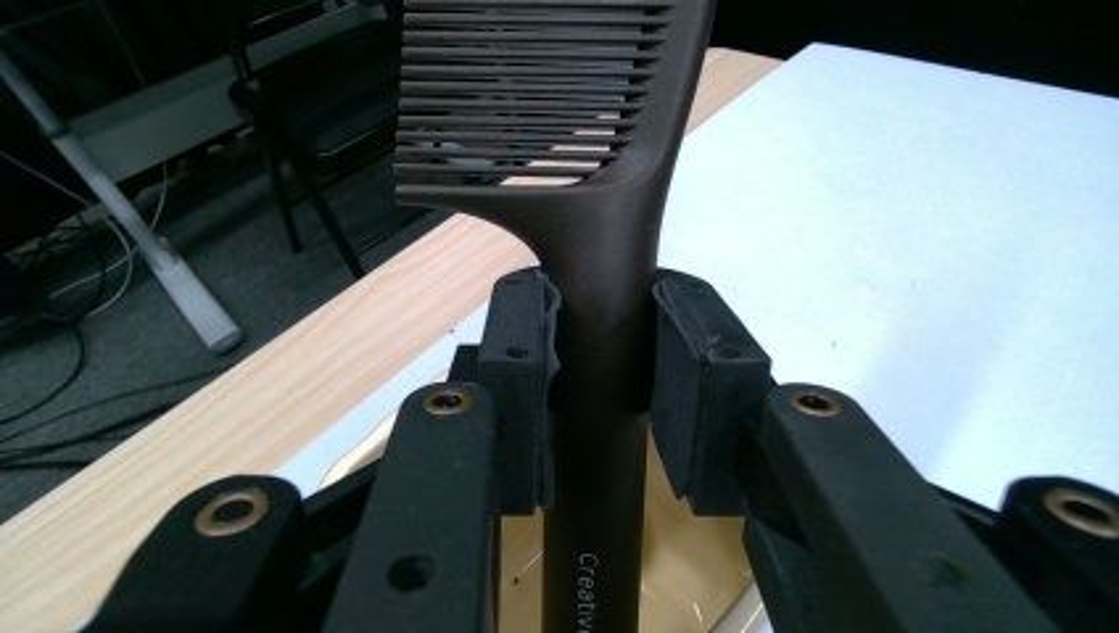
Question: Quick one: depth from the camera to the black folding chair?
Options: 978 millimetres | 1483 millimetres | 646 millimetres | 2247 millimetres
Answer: 978 millimetres

